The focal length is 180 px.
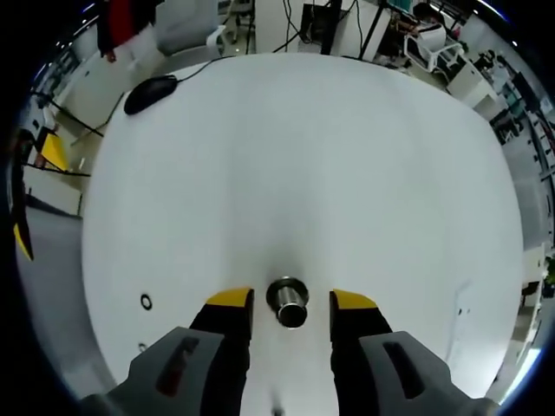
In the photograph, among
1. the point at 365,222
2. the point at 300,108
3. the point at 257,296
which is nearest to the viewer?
the point at 257,296

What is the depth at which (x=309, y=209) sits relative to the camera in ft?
0.580

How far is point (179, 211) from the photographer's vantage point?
17.0 centimetres

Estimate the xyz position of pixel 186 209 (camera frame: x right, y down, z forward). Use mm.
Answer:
(-102, -3, 171)

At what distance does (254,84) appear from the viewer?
0.216 metres

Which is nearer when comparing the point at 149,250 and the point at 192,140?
the point at 149,250

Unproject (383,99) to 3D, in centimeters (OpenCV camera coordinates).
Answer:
(16.1, -18.4, 22.6)

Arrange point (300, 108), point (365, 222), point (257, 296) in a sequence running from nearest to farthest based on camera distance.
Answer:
point (257, 296)
point (365, 222)
point (300, 108)

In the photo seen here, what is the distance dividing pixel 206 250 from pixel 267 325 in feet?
0.303

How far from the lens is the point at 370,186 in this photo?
0.610 feet

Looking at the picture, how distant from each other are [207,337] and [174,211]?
5.90 inches

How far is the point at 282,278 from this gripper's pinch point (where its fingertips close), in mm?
33

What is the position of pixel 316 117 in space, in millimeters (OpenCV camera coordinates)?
(40, -118, 205)

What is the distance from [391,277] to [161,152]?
30.6 centimetres

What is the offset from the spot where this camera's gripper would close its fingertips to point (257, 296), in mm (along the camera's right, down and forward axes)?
(-29, 16, 30)

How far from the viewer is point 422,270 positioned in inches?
6.53

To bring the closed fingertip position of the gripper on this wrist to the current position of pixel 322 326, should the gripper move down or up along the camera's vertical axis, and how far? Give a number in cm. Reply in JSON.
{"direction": "down", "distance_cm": 4.8}

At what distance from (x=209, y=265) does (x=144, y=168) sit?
15.3 centimetres

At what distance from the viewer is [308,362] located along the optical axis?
14.0 centimetres

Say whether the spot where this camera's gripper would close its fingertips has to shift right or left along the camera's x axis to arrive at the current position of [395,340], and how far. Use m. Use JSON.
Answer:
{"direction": "right", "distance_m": 0.039}

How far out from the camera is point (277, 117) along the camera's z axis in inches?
7.94

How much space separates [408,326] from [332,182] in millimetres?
195

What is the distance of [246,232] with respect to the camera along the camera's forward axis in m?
0.169

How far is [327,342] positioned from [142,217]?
0.241m

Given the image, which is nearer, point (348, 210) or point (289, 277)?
point (289, 277)

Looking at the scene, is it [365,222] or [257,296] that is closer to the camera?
[257,296]

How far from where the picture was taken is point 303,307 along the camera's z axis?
0.096 metres
